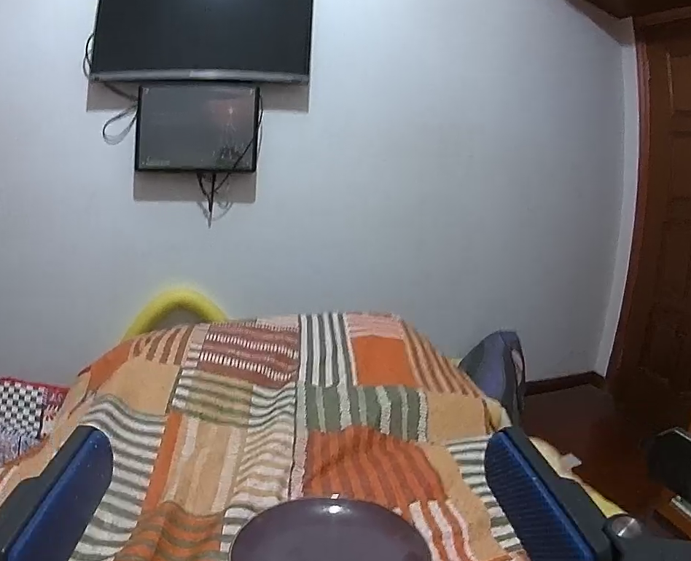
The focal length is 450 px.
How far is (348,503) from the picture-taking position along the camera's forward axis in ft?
1.50

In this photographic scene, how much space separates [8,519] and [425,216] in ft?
5.57

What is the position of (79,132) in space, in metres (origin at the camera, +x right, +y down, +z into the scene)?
(-0.875, -0.513, 1.254)

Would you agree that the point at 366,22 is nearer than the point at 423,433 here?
No

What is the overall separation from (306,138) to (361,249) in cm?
44.6

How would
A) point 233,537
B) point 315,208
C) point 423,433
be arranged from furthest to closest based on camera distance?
point 315,208 → point 423,433 → point 233,537

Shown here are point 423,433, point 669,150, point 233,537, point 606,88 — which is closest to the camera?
point 233,537

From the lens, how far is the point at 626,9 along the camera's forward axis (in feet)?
5.42

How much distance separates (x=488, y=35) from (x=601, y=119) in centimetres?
76.3

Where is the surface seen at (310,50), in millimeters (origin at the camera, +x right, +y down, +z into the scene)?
(-105, -812, 1432)

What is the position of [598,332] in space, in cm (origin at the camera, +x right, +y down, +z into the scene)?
(139.7, 26.6, 217.0)

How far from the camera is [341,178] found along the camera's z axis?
1.56 m

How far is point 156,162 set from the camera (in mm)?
1291

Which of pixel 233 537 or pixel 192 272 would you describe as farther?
pixel 192 272

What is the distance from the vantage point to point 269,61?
1.33 meters

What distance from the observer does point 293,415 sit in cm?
63.1

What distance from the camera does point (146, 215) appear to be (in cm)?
138.9

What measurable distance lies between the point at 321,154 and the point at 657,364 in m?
1.86

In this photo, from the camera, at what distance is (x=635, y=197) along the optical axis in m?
1.94

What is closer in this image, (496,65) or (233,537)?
(233,537)

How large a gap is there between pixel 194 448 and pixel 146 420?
0.263ft

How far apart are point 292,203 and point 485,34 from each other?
1.09 metres

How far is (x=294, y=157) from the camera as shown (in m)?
1.50
